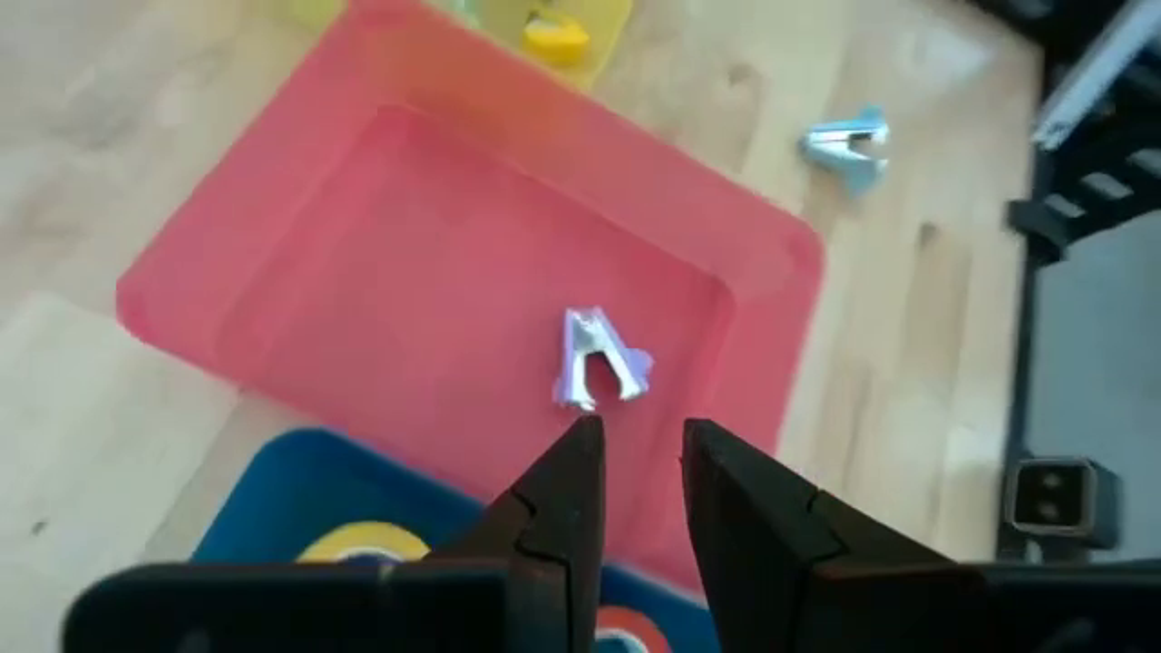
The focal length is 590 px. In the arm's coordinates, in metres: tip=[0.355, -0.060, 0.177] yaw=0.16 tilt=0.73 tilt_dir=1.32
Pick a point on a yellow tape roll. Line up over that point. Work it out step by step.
Yellow tape roll: pixel (360, 541)
Going straight down, the gripper lands at: (476, 488)
Gap right in the image ≈ -0.048 m
Gap up in the image ≈ -0.023 m
Image right, in the arm's axes = (cos(yaw), sin(yaw)) = (cos(0.16), sin(0.16)) = (0.987, 0.159)
Image up, in the arm's axes = (-sin(yaw), cos(yaw)) = (-0.159, 0.987)
Move = gap right * image right + gap up * image up = -0.048 * (0.987, 0.159) + (-0.023) * (-0.159, 0.987) = (-0.044, -0.030) m
New position = tip + move = (0.355, -0.060) + (-0.044, -0.030) = (0.311, -0.090) m
Distance to move = sqrt((-0.044)^2 + (-0.030)^2) = 0.053 m
Lined up before moving (within 0.02 m)? 0.053 >= 0.02, so no
